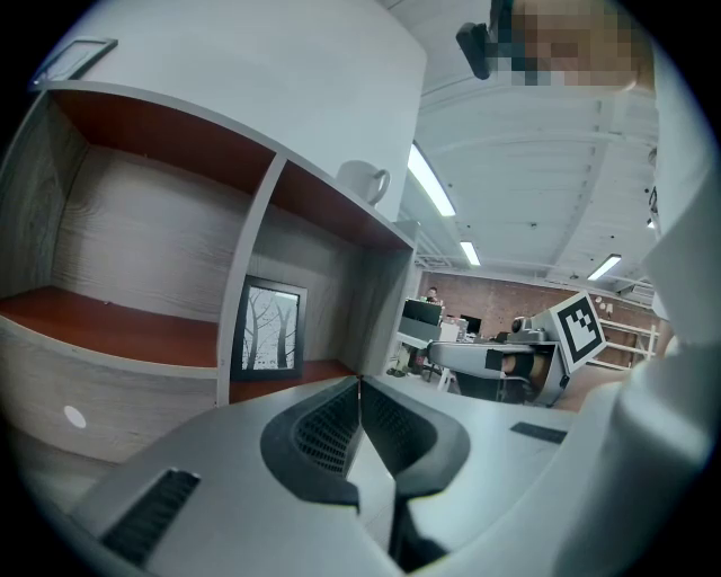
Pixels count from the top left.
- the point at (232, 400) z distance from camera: 15.6 cm
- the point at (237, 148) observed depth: 11.7 cm
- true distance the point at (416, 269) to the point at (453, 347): 489.6 cm
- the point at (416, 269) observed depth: 476.5 cm
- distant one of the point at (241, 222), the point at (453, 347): The point at (241, 222)
